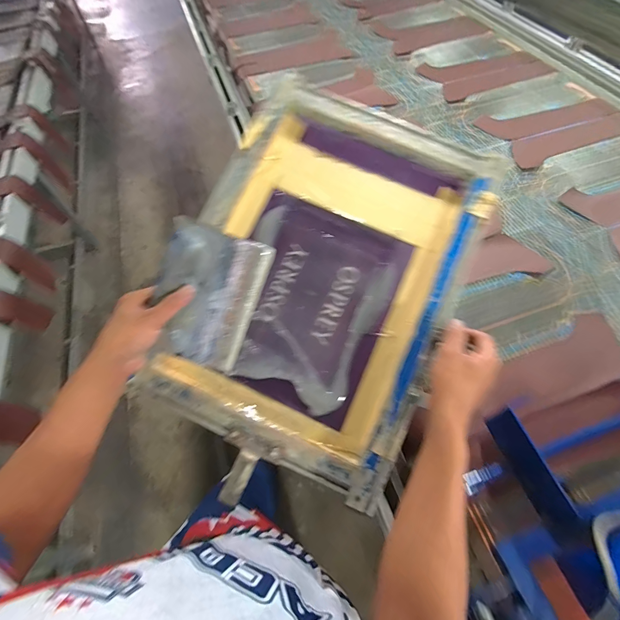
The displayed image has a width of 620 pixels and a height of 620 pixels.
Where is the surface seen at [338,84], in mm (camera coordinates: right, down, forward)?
(111, -867, 1275)

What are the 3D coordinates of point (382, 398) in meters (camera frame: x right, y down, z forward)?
(0.103, 0.126, 0.472)

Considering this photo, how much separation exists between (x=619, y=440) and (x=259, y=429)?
59.2cm

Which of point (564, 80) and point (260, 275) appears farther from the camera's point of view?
point (564, 80)

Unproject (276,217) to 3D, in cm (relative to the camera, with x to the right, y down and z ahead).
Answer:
(-5.3, -14.6, 52.4)

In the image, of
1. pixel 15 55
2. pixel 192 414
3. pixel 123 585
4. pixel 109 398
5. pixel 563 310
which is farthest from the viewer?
pixel 15 55

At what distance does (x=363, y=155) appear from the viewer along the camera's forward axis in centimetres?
54.3

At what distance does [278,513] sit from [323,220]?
1.076m

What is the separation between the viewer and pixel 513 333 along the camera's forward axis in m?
0.685

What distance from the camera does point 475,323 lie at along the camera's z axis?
69.8cm

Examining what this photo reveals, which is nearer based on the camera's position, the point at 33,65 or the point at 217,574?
the point at 217,574

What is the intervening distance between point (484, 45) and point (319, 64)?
71.4 centimetres

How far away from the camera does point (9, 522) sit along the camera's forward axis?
329mm

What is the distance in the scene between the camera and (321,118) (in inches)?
20.98

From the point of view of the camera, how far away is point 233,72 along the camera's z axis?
4.492 feet

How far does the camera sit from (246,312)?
0.432m

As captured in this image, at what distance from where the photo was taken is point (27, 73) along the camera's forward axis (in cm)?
127.3

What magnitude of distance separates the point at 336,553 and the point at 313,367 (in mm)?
928

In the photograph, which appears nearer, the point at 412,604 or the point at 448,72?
the point at 412,604

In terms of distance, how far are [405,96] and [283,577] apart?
1379 mm

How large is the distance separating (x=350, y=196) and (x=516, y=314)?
1.476ft

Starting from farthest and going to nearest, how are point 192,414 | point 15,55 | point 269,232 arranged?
point 15,55
point 269,232
point 192,414

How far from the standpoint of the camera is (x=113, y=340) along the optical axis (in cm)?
37.0
